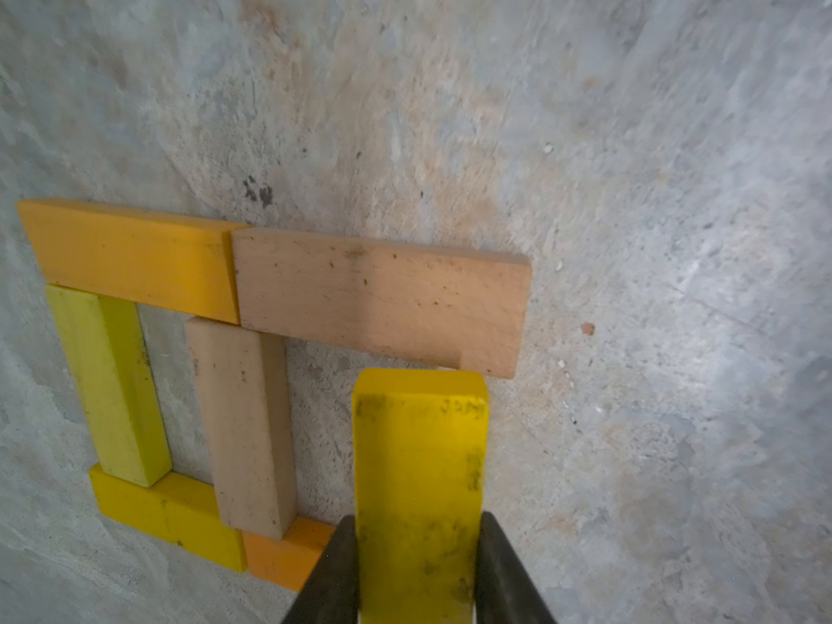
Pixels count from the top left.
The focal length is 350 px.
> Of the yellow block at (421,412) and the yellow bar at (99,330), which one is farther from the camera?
yellow bar
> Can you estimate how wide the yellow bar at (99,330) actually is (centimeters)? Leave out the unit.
3.1
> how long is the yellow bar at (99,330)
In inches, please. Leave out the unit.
3.3
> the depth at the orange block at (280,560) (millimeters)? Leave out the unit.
151
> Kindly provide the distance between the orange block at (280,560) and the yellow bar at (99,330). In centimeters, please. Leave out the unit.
11.5
